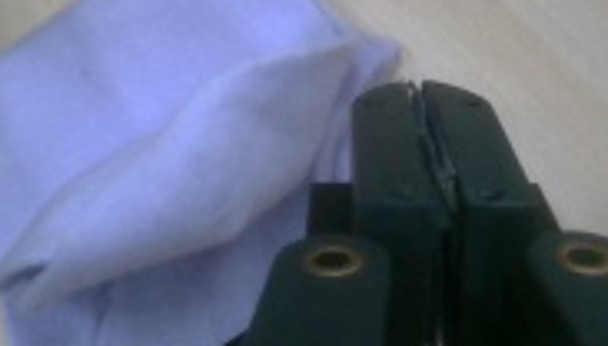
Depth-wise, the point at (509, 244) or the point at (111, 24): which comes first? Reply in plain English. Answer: Closer: the point at (509, 244)
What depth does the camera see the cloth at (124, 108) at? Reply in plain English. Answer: 6.6 inches from the camera.
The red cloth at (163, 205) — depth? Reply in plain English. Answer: I can't spot any red cloth.
